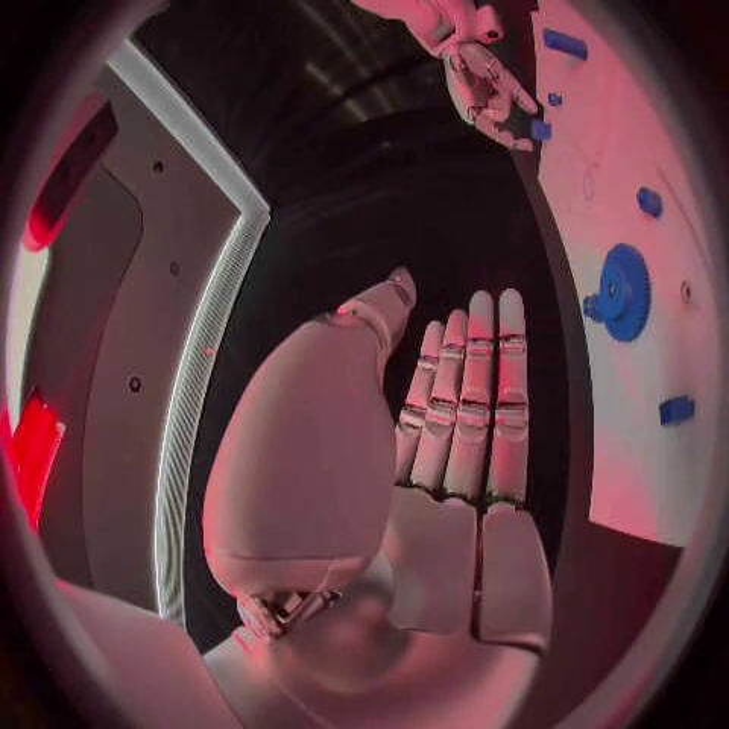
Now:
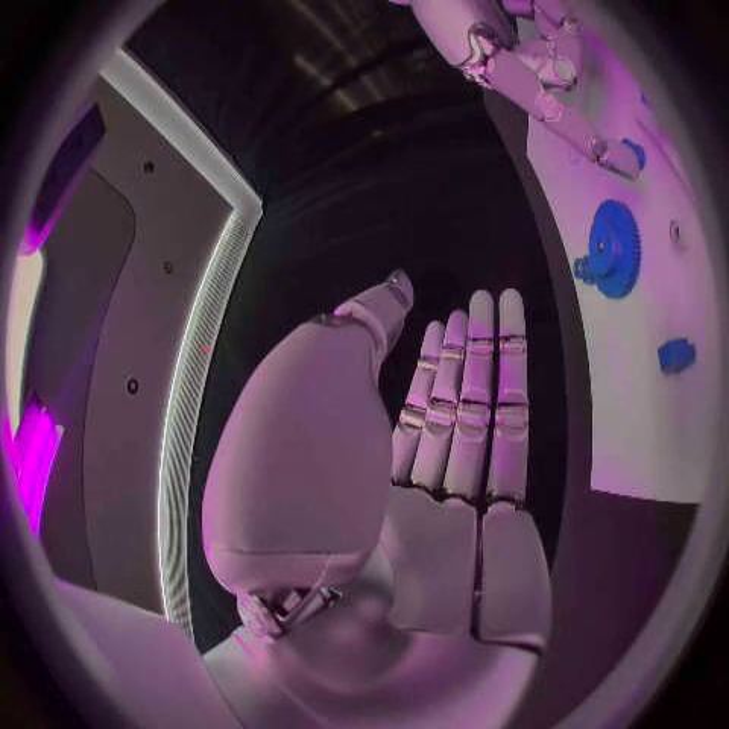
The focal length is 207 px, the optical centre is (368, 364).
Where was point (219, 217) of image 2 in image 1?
[226, 221]
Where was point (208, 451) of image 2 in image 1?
[209, 453]
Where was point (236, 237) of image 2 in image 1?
[242, 243]
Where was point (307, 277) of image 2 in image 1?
[313, 286]
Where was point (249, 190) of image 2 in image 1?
[257, 196]
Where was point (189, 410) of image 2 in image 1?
[190, 412]
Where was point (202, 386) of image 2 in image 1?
[204, 389]
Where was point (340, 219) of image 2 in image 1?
[348, 229]
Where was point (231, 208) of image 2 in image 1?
[239, 213]
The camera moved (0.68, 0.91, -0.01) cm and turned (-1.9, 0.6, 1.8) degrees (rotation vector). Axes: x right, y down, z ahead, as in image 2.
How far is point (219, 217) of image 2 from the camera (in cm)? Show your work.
Same point in image 1: (226, 221)
Lens distortion: too large to triangulate
Estimated depth ≈ 117.5 cm
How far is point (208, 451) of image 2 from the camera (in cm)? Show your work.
Same point in image 1: (209, 453)
Lens distortion: too large to triangulate
Estimated depth ≈ 85.9 cm
